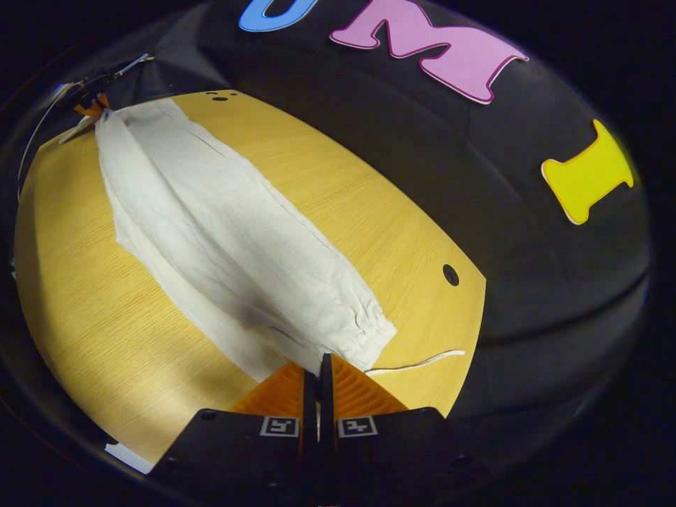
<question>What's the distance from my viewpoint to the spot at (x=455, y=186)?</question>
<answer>Around 454 mm</answer>
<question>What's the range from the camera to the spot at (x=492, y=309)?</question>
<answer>Around 505 mm</answer>
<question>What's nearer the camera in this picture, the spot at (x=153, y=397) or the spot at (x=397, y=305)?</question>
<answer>The spot at (x=153, y=397)</answer>
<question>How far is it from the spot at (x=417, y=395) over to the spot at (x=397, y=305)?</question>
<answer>Around 153 mm</answer>
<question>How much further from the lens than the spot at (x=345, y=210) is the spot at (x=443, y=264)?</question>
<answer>Around 61 mm</answer>
